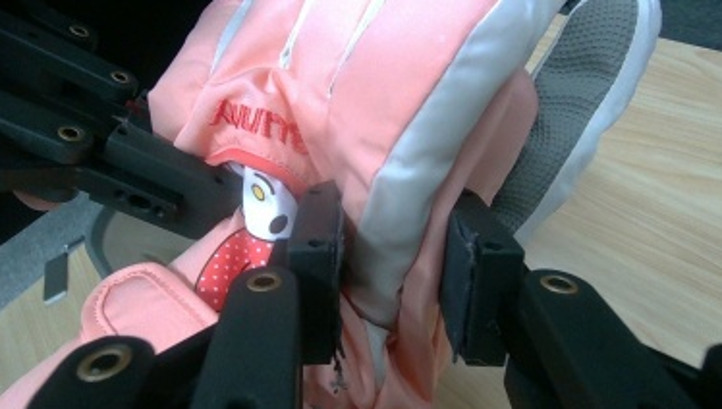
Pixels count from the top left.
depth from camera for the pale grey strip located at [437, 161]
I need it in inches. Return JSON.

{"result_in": 3.2}

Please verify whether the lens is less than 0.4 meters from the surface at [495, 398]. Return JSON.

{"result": true}

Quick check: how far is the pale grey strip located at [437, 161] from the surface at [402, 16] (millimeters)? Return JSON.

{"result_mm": 28}

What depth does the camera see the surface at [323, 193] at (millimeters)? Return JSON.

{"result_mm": 90}

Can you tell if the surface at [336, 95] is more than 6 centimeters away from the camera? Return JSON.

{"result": true}

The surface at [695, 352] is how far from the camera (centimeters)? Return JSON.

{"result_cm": 23.5}

